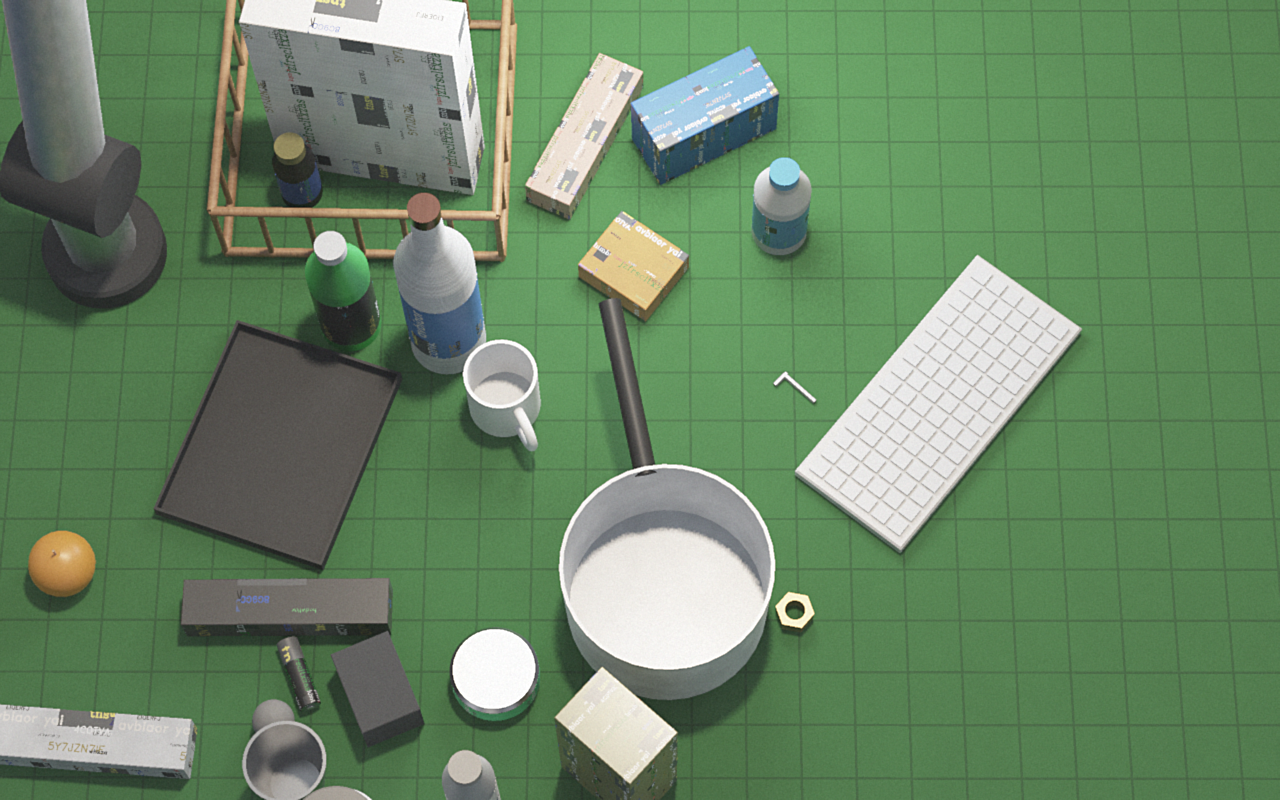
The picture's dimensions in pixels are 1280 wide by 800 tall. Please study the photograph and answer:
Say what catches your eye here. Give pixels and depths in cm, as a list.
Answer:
- bottle (469, 778): 236.8 cm

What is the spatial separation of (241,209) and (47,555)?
387mm

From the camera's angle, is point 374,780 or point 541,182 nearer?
point 374,780

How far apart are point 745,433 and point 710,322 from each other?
4.92 inches

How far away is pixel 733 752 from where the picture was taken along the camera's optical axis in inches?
99.60

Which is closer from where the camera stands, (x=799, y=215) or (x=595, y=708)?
(x=595, y=708)

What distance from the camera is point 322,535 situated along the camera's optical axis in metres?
2.612

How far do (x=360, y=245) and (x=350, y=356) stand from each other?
0.381ft

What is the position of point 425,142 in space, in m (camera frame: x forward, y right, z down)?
(2.659, -0.214, -0.257)

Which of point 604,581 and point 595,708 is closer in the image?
point 595,708

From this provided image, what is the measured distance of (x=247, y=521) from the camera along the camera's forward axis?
261.8 cm

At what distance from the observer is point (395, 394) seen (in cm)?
266.7

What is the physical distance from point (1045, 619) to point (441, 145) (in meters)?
0.755

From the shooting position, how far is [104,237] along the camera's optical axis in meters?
2.621

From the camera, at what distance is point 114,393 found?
2.673 m

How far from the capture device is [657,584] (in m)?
2.589

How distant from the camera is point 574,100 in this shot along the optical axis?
2753 millimetres

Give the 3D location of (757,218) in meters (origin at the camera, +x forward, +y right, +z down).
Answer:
(2.676, 0.118, -0.182)
